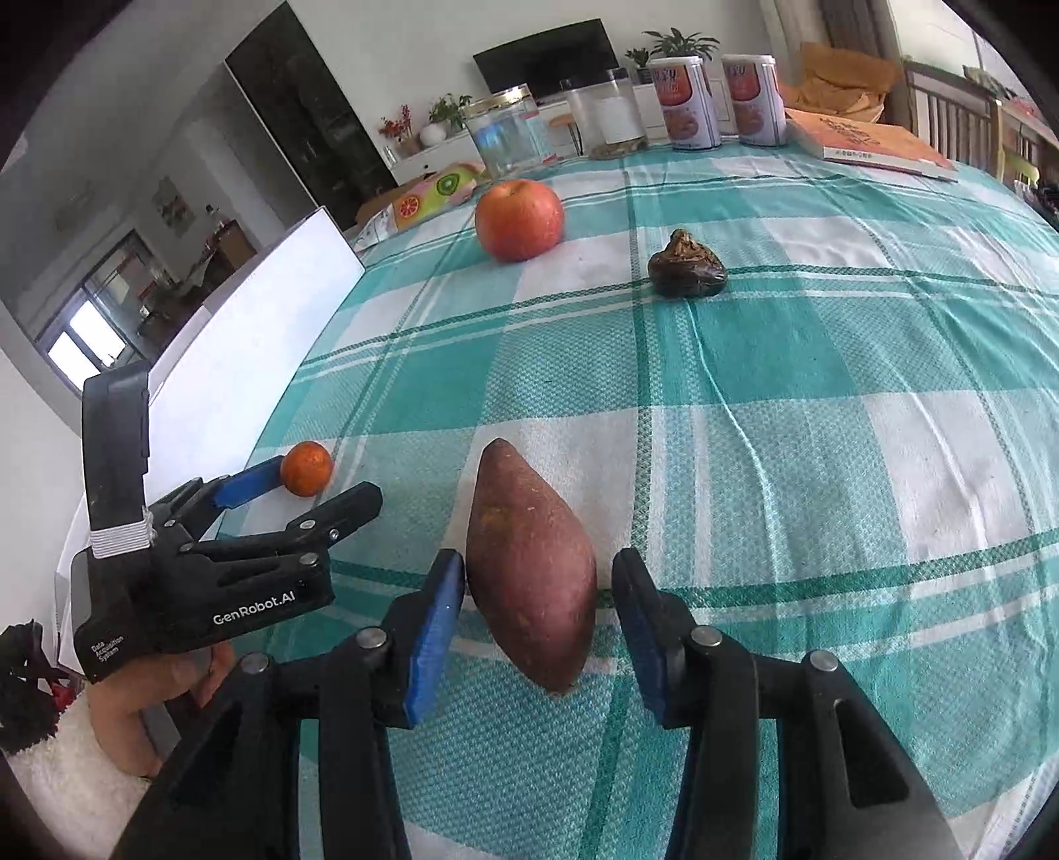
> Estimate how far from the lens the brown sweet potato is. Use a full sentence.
The distance from the camera to the brown sweet potato is 10.2 centimeters.
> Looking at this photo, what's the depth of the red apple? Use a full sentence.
In this image, the depth of the red apple is roughly 25.1 centimeters.
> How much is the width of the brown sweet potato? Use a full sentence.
A gripper closing on the brown sweet potato needs an opening of about 3.7 centimeters.
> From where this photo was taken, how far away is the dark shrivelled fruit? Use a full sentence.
The dark shrivelled fruit sits 17.6 centimeters from the camera.
